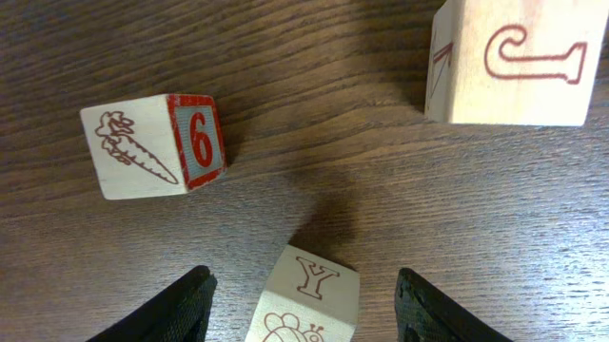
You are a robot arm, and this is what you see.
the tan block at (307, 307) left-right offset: right: 0.002 metres
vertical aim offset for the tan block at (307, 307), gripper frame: down: 0.005 metres
